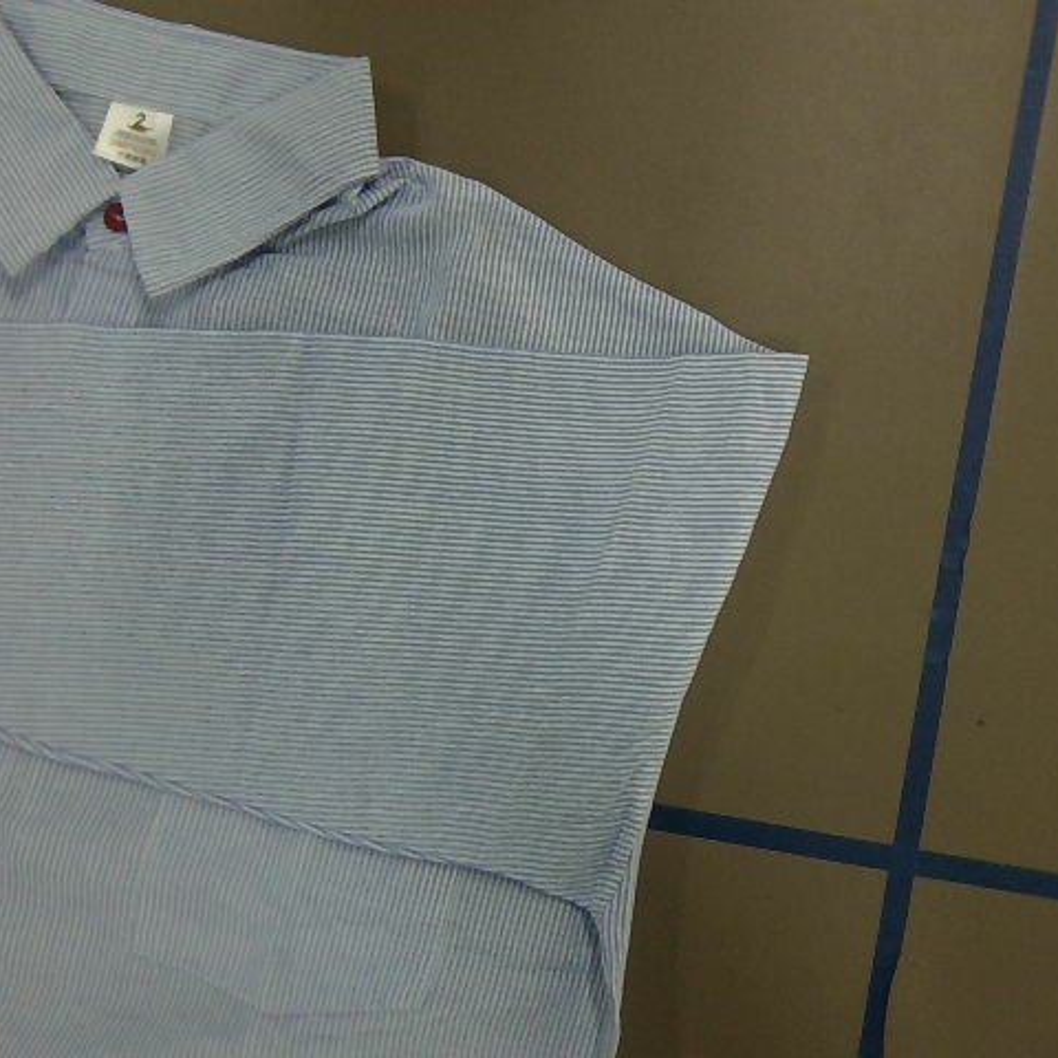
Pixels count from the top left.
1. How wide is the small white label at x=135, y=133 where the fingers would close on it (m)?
0.026 metres
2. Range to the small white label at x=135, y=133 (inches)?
15.7 inches
